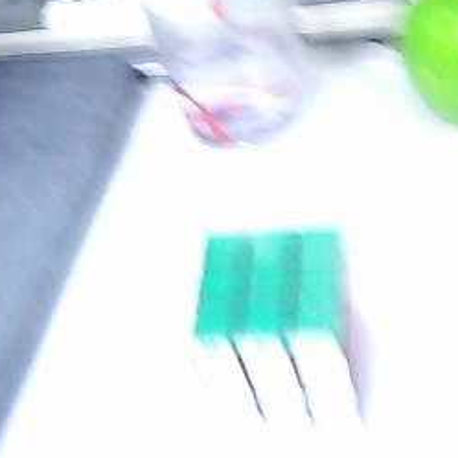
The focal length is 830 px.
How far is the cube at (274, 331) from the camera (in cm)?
33.3
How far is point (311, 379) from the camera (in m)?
0.315
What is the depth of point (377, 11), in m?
0.452
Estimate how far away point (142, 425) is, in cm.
36.0
